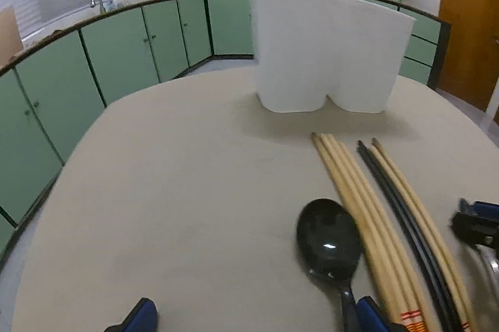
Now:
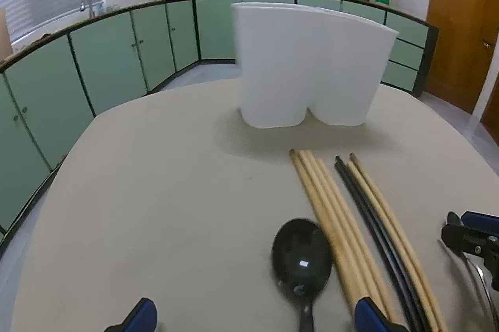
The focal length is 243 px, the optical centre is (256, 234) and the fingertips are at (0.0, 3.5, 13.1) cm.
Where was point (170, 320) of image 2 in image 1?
[175, 312]
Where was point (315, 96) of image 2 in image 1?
[333, 83]
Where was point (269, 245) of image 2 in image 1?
[292, 226]
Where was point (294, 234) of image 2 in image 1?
[318, 215]
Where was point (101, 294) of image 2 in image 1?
[105, 286]
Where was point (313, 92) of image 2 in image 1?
[331, 79]
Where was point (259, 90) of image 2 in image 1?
[278, 74]
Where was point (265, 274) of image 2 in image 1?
[287, 256]
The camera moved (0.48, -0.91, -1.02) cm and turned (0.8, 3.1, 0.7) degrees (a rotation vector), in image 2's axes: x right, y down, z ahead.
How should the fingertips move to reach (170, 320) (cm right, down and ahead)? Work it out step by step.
Same point in image 1: (175, 312)
Lens distortion: too large to triangulate
Depth ≈ 12.1 cm
Right of the camera ≈ -4.7 cm
Down from the camera ≈ 4.7 cm
Offset = (right, down, depth) − fingertips = (-4.7, 4.7, 12.1) − (0.0, 3.5, 13.1) = (-4.7, 1.2, -1.0) cm
Between the fingers? maybe
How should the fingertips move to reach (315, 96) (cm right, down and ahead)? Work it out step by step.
Same point in image 1: (333, 83)
Lens distortion: too large to triangulate
Depth ≈ 20.8 cm
Right of the camera ≈ 5.9 cm
Down from the camera ≈ -13.8 cm
Offset = (right, down, depth) − fingertips = (5.9, -13.8, 20.8) − (0.0, 3.5, 13.1) = (5.9, -17.3, 7.7) cm
Between the fingers? no
